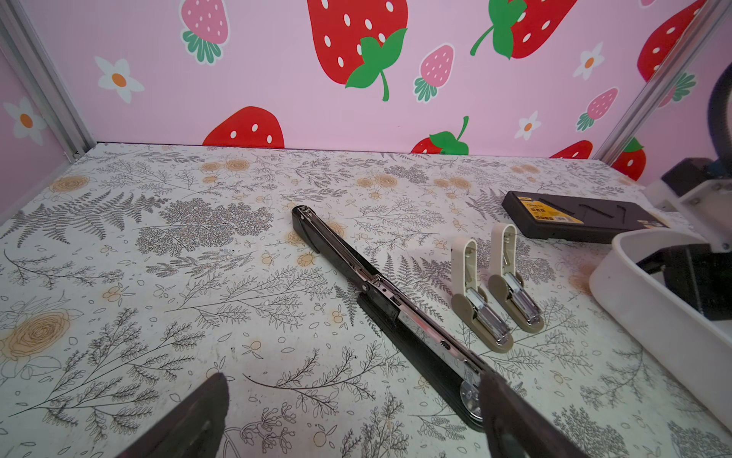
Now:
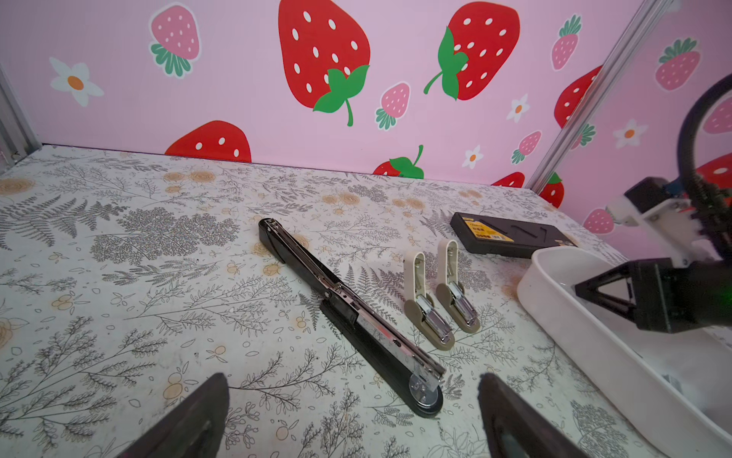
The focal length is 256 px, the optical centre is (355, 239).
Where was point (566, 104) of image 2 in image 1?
[655, 50]
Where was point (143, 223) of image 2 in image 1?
[182, 215]
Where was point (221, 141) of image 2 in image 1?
[254, 128]
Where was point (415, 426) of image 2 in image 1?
[468, 441]
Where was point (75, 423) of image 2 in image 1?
[122, 415]
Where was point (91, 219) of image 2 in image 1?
[137, 212]
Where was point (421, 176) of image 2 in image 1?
[466, 152]
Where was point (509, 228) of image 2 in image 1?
[577, 207]
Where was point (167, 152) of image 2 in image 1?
[204, 143]
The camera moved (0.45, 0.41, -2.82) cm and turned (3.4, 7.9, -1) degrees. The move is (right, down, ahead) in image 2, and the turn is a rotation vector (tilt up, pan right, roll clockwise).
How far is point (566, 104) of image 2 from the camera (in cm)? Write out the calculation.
In image 1: (655, 50)
Lens distortion: small, but non-square pixels can throw off triangulation
Estimated depth ≈ 69.4 cm
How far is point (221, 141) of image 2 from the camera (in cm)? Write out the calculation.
In image 1: (254, 128)
Lens distortion: small
With the camera's turn undone = (254, 128) rotated by (-3.4, -7.9, 1) degrees = (216, 137)
Shift in x = 216 - 221 = -5 px, too small to triangulate
Estimated depth ≈ 52.0 cm
